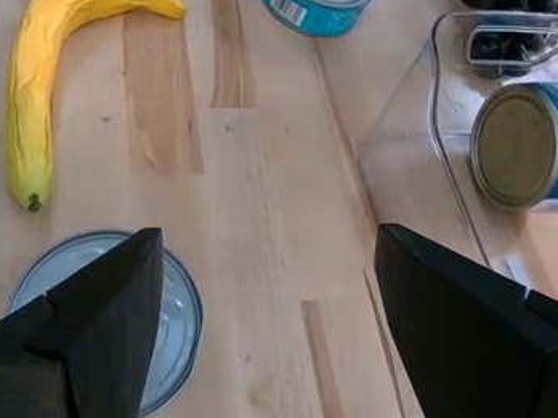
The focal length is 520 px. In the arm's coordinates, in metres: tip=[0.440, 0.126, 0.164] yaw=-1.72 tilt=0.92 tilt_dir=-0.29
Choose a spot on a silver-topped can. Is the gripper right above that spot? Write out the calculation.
Silver-topped can: pixel (177, 327)
Spot straight below the gripper: (189, 383)
Gap right in the image ≈ -0.010 m
Gap up in the image ≈ 0.019 m
Image right, in the arm's axes = (cos(yaw), sin(yaw)) = (cos(-1.72), sin(-1.72)) = (-0.149, -0.989)
Image up, in the arm's axes = (-sin(yaw), cos(yaw)) = (0.989, -0.149)
Move = gap right · image right + gap up · image up = -0.010 · (-0.149, -0.989) + 0.019 · (0.989, -0.149) = (0.020, 0.007) m
New position = tip + move = (0.440, 0.126) + (0.020, 0.007) = (0.460, 0.133) m
Distance to move = √(0.020² + 0.007²) = 0.021 m
Lined up (within 0.02 m)? 0.021 ≥ 0.02, so no
